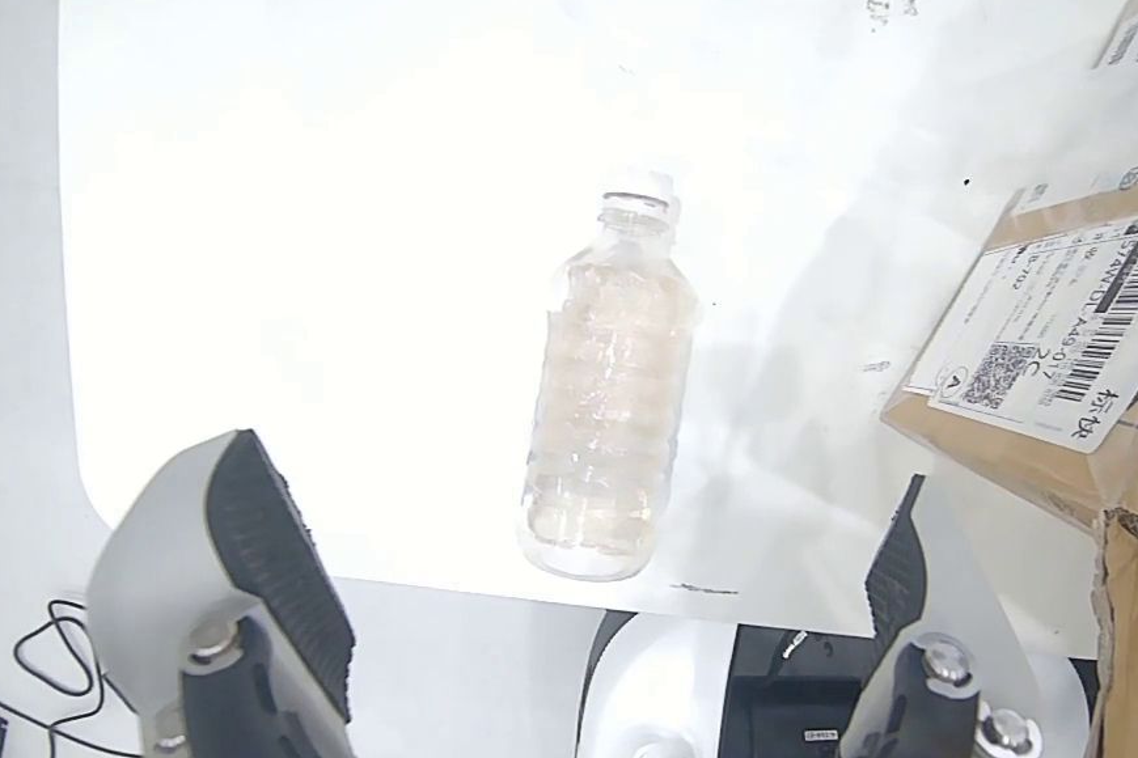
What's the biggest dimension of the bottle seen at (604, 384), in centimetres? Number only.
20.2
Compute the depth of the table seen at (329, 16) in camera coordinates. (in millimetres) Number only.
291
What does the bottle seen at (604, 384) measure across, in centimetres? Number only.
6.5
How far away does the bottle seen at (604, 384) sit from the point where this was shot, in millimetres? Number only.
271
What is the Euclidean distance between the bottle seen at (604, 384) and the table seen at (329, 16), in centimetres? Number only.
22.5
